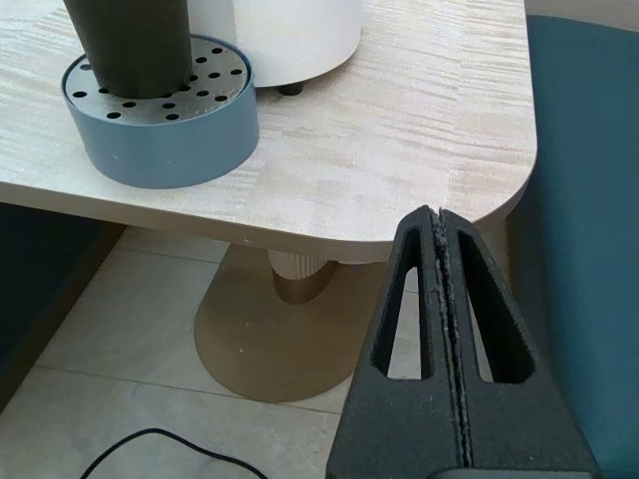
- Estimate the real-world distance between the point at <216, 412> and the point at <118, 451>. Answer in inches. Reply in plain English.
- Around 6.8 in, point to point.
- nearer the camera? the point at <345, 161> or the point at <118, 451>
Reply in plain English.
- Going with the point at <345, 161>.
- Which is closer: the point at <98, 91>, the point at <216, 412>? Reply in plain English.
- The nearer one is the point at <98, 91>.
- Is the point at <527, 356> at less than 7 in from the camera?
- yes
- Find the depth of the point at <181, 250>. Answer in inches. Reply in plain English.
- Around 49.5 in.
